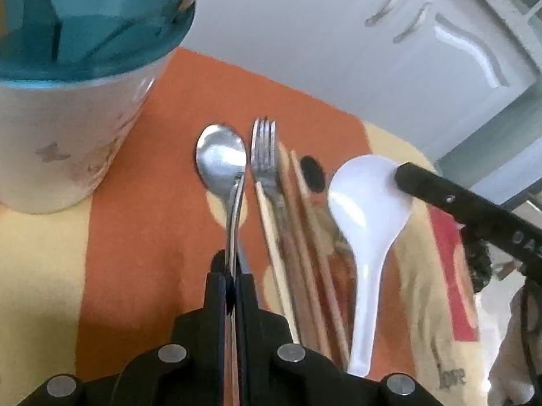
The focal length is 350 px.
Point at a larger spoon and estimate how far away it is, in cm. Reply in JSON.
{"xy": [221, 162], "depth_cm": 23.8}
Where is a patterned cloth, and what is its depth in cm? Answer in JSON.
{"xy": [1, 285], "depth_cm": 15.3}
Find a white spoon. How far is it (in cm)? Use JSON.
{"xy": [366, 193], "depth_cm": 20.0}
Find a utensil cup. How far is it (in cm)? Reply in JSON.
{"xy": [41, 125], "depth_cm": 10.8}
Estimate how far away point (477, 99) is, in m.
0.662
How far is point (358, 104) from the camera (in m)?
0.715
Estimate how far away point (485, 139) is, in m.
0.768
